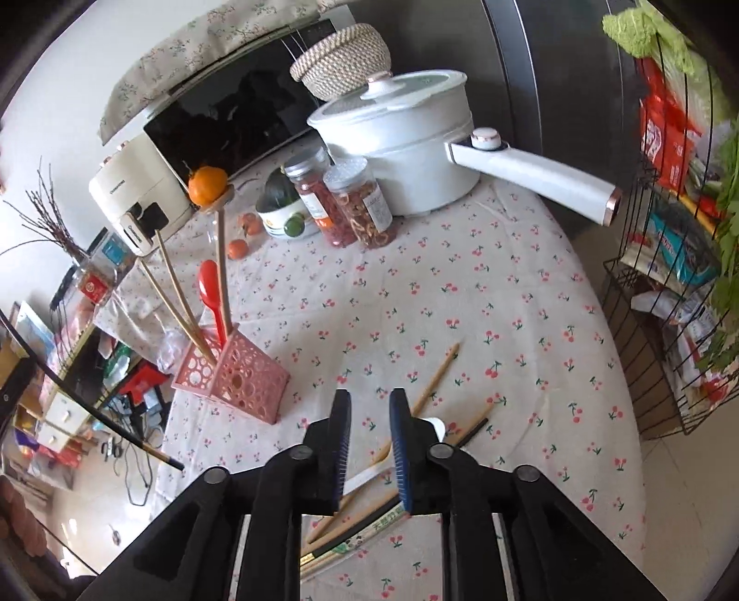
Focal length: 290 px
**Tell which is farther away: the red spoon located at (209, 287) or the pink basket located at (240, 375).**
The pink basket.

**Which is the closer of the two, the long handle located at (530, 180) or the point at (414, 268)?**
The long handle located at (530, 180).

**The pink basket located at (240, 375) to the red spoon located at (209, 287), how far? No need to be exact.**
~9 centimeters.

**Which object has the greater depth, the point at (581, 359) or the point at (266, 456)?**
The point at (266, 456).

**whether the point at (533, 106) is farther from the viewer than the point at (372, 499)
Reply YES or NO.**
YES.

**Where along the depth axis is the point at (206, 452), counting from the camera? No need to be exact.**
~30 centimeters.

